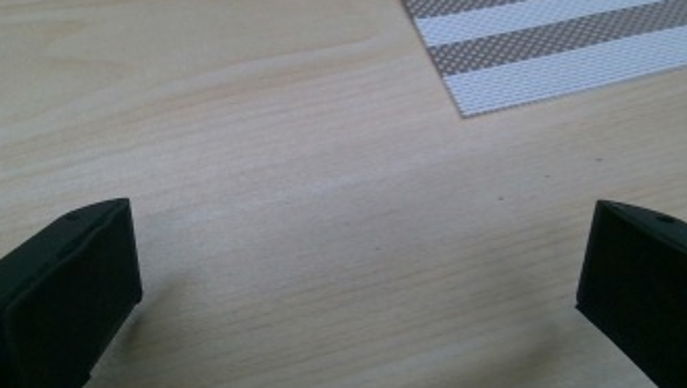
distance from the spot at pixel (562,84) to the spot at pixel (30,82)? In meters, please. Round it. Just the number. 0.15
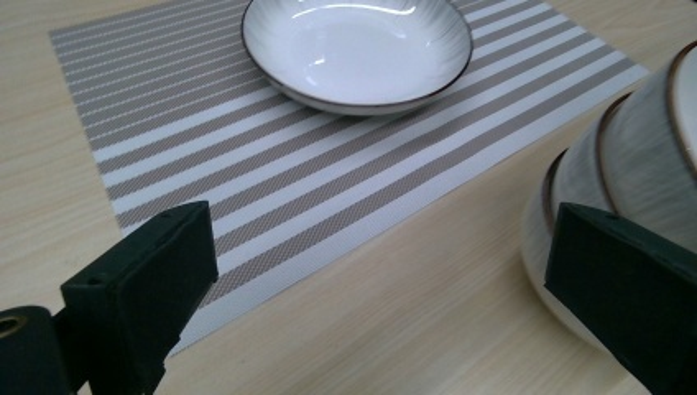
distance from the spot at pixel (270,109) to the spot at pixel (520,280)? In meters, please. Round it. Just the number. 0.21
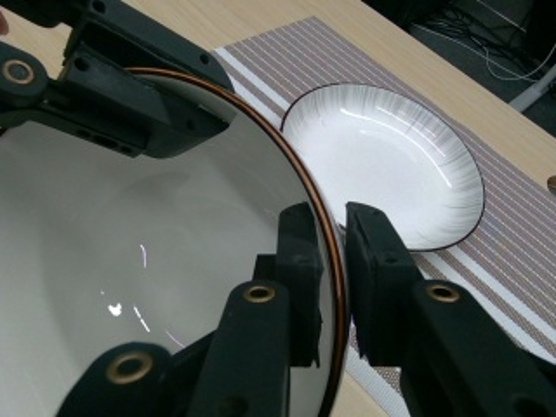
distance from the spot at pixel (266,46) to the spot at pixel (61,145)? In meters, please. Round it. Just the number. 0.34
